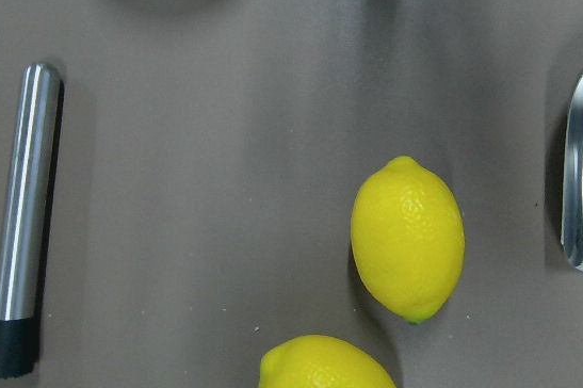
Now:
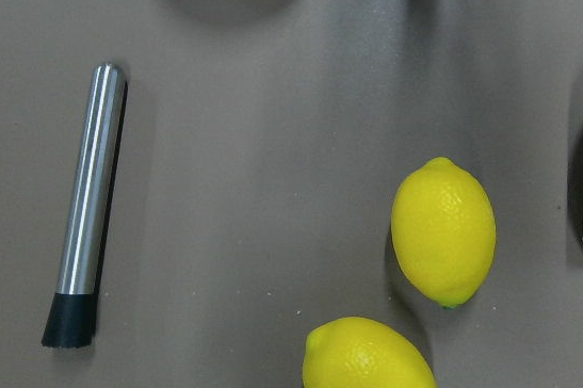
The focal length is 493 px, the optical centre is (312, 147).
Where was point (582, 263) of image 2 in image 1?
[562, 264]
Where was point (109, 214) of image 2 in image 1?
[49, 229]
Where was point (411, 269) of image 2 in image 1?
[372, 283]
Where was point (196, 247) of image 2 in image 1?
[144, 262]
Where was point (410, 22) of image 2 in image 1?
[371, 5]
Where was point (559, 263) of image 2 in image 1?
[537, 265]
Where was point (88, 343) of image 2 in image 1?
[30, 371]
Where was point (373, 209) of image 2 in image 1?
[335, 213]
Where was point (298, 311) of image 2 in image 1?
[257, 327]
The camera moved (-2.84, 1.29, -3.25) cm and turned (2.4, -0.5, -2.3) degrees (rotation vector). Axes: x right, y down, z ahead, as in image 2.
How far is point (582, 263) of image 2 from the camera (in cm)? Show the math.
Match in image 1: (562, 264)
Lens distortion: small
Corrected for the turn = (562, 264) rotated by (-2.4, 0.5, 2.3) degrees = (565, 297)
Parallax in y = 297 - 263 = 34 px
Pixels from centre = 297 - 147 = 150 px
Depth = (focal length * move down - pixels from centre * move ahead) / parallax = (493 * 1.29 - 150 * (-3.25)) / 34 = (635.97 - (-487.5)) / 34 = 1123.47 / 34 = 33.0 cm
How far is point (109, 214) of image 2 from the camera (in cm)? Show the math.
Match in image 1: (49, 229)
Lens distortion: small
Corrected for the turn = (49, 229) rotated by (-2.4, 0.5, 2.3) degrees = (49, 239)
Parallax in x = 49 - 109 = -60 px
Pixels from centre = 49 - 312 = -263 px
Depth = (focal length * move right - pixels from centre * move ahead) / parallax = (493 * (-2.84) - (-263) * (-3.25)) / (-60) = (-1400.12 - 854.75) / (-60) = -2254.87 / (-60) = 37.6 cm
